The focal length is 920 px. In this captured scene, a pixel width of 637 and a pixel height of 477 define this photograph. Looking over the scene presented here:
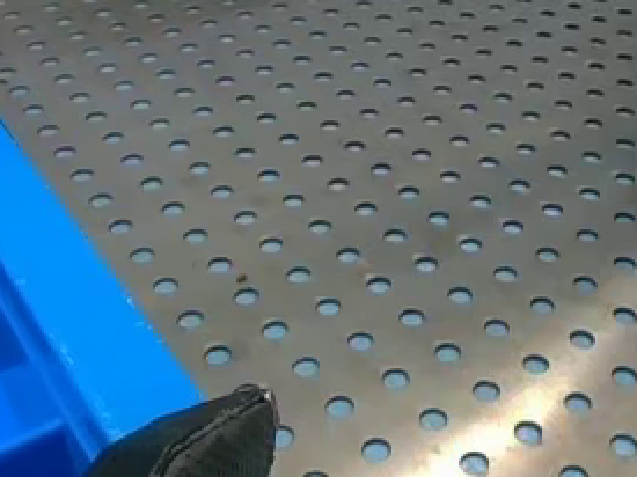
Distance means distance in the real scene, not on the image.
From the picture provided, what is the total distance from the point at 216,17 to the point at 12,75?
76 mm

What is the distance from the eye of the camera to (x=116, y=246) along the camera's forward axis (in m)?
0.248

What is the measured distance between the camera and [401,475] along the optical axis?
0.184 meters

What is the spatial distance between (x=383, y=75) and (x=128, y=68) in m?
0.085

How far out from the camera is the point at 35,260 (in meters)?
0.147

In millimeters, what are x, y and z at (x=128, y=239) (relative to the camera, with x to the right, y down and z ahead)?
(-47, 1, 249)

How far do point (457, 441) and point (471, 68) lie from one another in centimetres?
16.9

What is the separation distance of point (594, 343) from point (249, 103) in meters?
0.144

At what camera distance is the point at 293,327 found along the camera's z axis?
22.0 cm

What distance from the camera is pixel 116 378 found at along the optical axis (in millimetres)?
126

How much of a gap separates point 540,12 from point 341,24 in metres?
0.080

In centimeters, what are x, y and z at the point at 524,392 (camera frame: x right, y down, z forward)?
(4.6, 3.5, 20.0)

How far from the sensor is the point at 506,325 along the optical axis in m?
0.217

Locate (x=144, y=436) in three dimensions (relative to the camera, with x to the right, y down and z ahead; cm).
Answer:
(-1.6, 1.9, 9.0)

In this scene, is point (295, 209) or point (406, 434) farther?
point (295, 209)

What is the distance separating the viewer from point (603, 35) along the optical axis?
0.344m

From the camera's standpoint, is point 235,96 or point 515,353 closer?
point 515,353

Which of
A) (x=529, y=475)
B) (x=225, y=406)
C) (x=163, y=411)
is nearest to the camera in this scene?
(x=225, y=406)

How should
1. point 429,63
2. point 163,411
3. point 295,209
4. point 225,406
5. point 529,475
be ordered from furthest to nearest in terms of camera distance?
point 429,63 → point 295,209 → point 529,475 → point 163,411 → point 225,406

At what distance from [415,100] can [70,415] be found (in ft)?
0.651

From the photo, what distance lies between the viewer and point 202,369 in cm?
21.1

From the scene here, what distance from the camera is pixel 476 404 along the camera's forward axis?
0.198 m
